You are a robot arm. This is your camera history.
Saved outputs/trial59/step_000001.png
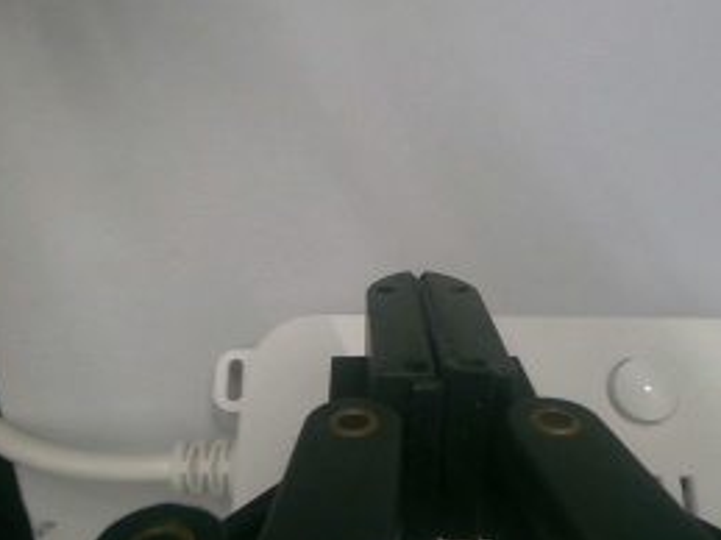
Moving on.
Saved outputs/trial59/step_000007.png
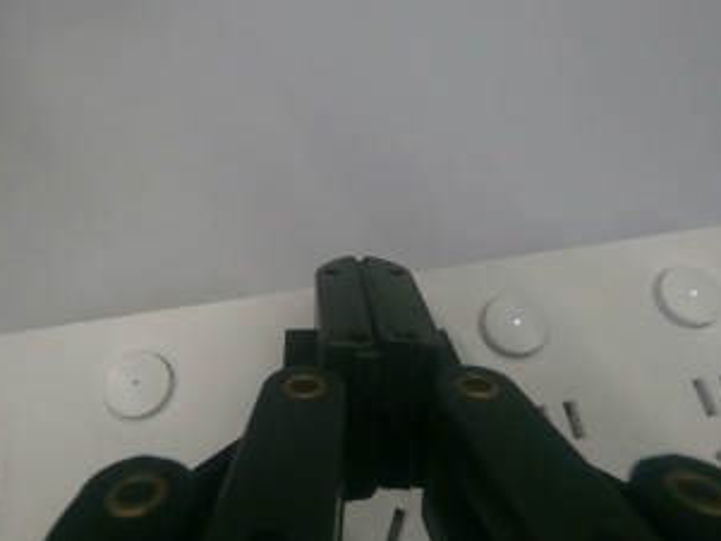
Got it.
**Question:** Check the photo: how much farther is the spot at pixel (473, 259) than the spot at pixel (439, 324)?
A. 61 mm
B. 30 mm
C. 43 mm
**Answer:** C.

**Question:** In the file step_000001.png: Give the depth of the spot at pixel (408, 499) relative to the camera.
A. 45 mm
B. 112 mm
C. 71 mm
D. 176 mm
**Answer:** C.

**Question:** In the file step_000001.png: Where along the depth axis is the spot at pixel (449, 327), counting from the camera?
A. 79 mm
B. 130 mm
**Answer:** A.

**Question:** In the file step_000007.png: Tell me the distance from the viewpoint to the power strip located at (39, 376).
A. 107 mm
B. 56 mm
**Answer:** A.

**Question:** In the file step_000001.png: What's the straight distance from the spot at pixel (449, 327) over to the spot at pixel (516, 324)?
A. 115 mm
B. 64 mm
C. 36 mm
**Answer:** B.

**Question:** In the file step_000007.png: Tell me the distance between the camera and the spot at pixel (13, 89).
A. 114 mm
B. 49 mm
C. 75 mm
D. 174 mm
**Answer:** D.

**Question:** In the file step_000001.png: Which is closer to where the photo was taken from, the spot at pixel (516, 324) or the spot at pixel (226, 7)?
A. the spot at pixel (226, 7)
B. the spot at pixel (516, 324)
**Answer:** B.

